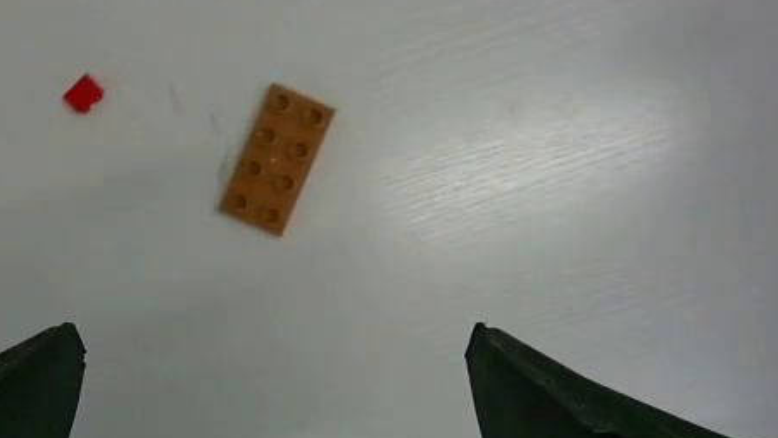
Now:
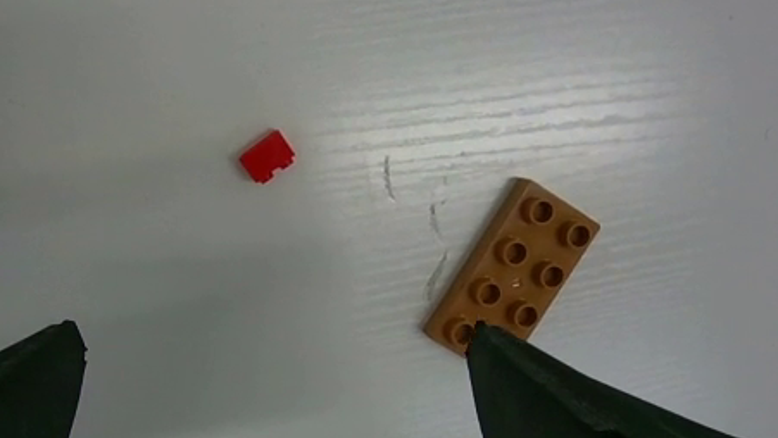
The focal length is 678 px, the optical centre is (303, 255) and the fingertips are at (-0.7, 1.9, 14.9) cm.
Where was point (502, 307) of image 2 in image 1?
[267, 180]
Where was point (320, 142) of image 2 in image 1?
[120, 80]
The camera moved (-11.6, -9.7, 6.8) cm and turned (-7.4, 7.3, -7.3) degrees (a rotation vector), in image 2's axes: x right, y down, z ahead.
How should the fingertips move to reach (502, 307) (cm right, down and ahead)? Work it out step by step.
In image 1: (267, 180)
Lens distortion: small
Without the rotation = (267, 180) rotated by (7.4, -7.3, 7.3) degrees = (194, 78)
Shift in x = 194 - 502 = -308 px
Pixels from centre = 194 - 303 = -109 px
Depth = (focal length * move right - pixels from centre * move ahead) / shift = (678 * (-11.6) - (-109) * 6.8) / (-308) = (-7864.8 - (-741.2)) / (-308) = -7123.6 / (-308) = 23.1 cm
Right of the camera = (x - centre x) * depth / focal length = (502 - 303) * 23.1 / 678 = 6.8 cm
Down from the camera = (y - centre y) * depth / focal length = (307 - 255) * 23.1 / 678 = 1.8 cm
Offset = (right, down, depth) - fingertips = (6.8, 1.8, 23.1) - (-0.7, 1.9, 14.9) = (7.5, -0.1, 8.2) cm
Between the fingers? no
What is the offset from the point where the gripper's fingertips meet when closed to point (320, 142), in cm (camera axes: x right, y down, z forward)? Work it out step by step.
In image 1: (120, 80)
Lens distortion: small
Without the rotation = (120, 80) rotated by (7.4, -7.3, 7.3) degrees = (45, -57)
Shift in x = 45 - 320 = -275 px
Pixels from centre = 45 - 303 = -258 px
Depth = (focal length * move right - pixels from centre * move ahead) / shift = (678 * (-11.6) - (-258) * 6.8) / (-275) = (-7864.8 - (-1754.4)) / (-275) = -6110.4 / (-275) = 22.2 cm
Right of the camera = (x - centre x) * depth / focal length = (320 - 303) * 22.2 / 678 = 0.6 cm
Down from the camera = (y - centre y) * depth / focal length = (142 - 255) * 22.2 / 678 = -3.7 cm
Offset = (right, down, depth) - fingertips = (0.6, -3.7, 22.2) - (-0.7, 1.9, 14.9) = (1.3, -5.6, 7.3) cm
Between the fingers? no
